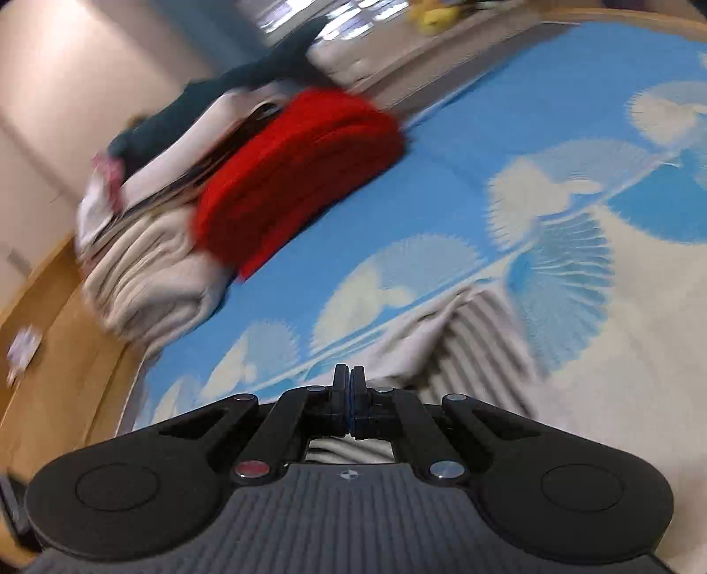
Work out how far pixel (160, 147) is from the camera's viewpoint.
82.5 centimeters.

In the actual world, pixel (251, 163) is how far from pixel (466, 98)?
56.6 centimeters.

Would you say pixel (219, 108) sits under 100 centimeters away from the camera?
Yes.

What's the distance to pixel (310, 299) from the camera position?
59.3 centimeters.

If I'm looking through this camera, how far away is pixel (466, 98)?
71.0 centimeters.

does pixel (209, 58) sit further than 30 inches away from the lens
Yes.

